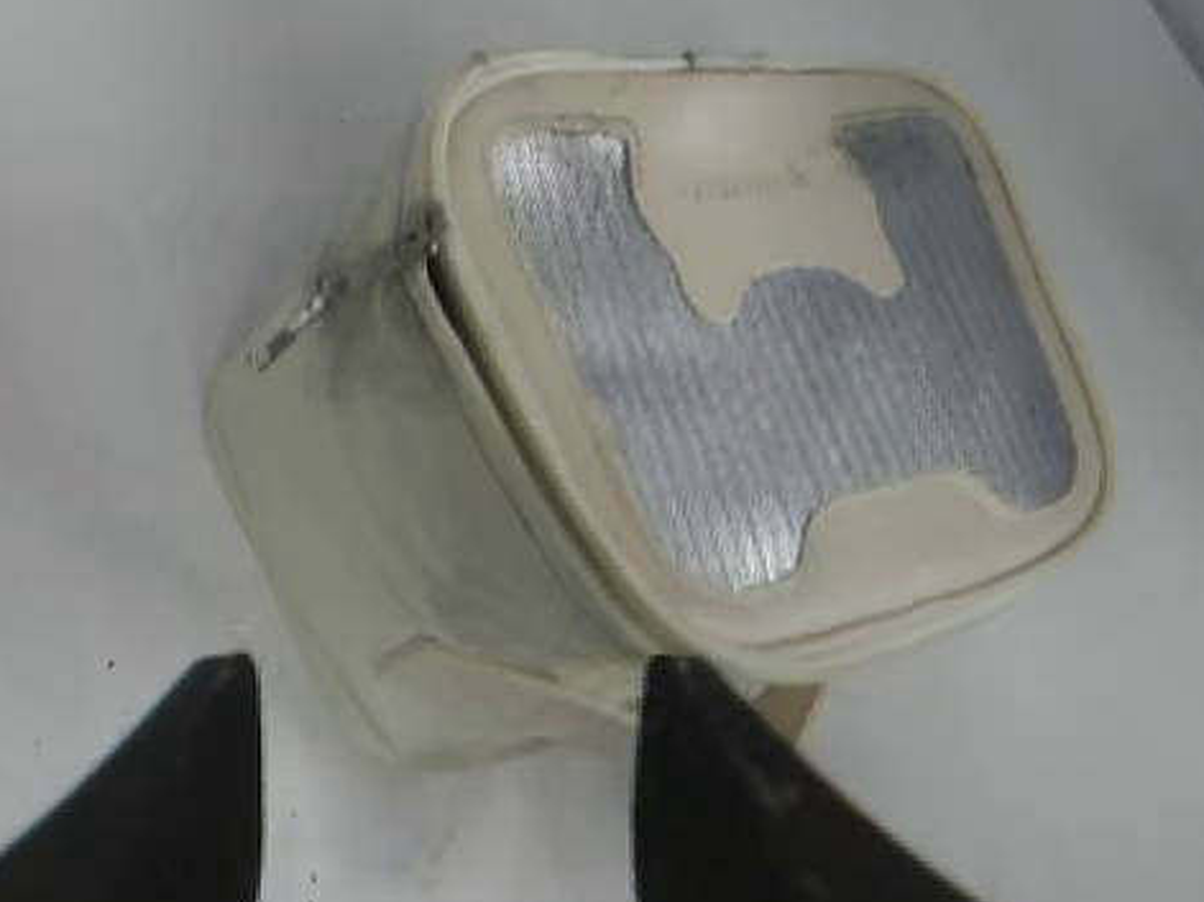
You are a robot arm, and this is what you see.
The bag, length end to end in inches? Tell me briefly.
close to 9.2 in
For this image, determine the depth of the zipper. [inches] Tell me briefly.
10.9 in, roughly.
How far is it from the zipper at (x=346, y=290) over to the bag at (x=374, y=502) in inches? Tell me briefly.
Roughly 2.0 in in a straight line.
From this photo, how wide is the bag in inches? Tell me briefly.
Around 5.8 in, I'd say.
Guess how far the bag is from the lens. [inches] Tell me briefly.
Roughly 11.5 in.
